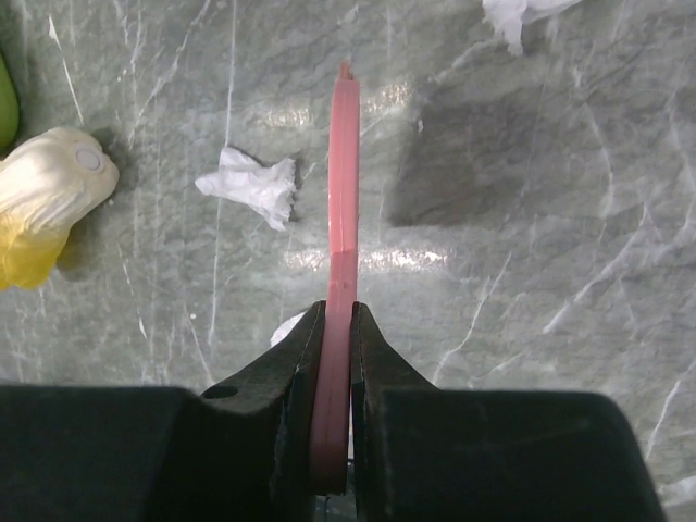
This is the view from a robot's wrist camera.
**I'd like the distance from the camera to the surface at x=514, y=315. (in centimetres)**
28.5 centimetres

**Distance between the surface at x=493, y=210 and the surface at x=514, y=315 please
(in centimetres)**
7.3 centimetres

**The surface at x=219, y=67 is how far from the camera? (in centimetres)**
32.7 centimetres

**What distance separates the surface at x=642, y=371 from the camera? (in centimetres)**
26.0 centimetres

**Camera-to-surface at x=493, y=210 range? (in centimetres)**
27.0 centimetres

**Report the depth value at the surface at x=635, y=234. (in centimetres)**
24.0 centimetres

